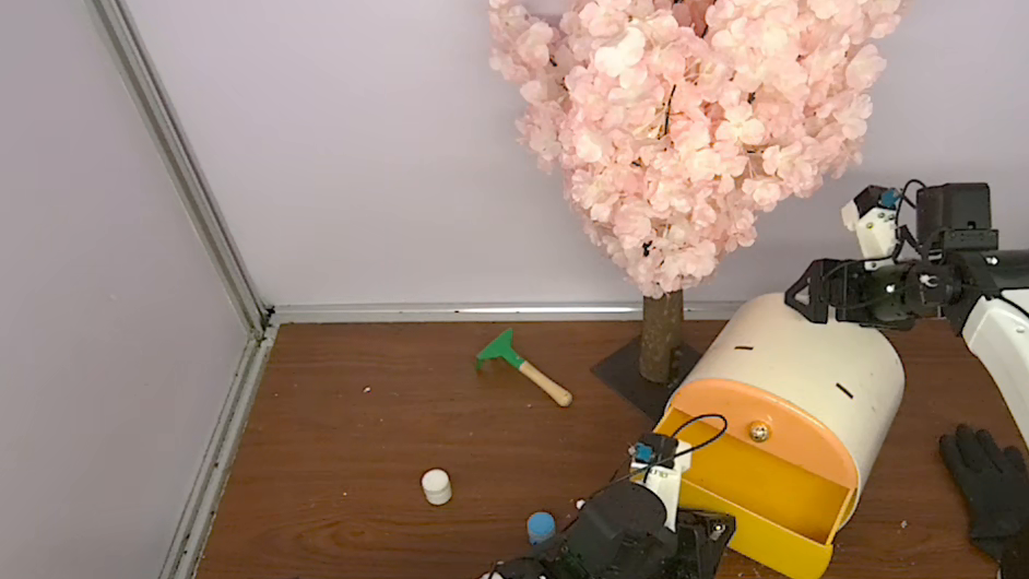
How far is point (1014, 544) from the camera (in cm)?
57.5
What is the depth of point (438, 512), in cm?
101.3
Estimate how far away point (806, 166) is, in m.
0.710
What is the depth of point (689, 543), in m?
0.728
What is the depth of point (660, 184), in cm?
73.7
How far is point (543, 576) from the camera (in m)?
0.659
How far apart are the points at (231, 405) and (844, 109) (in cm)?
94.2
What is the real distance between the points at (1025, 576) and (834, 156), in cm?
43.8
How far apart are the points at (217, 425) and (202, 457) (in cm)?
5.7
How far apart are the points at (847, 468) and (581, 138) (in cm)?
41.8
